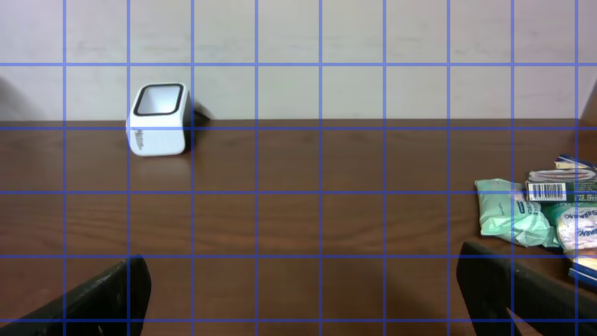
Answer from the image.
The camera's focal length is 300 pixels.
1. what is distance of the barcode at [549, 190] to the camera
32.4 cm
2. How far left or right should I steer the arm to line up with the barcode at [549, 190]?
right 27.3 cm
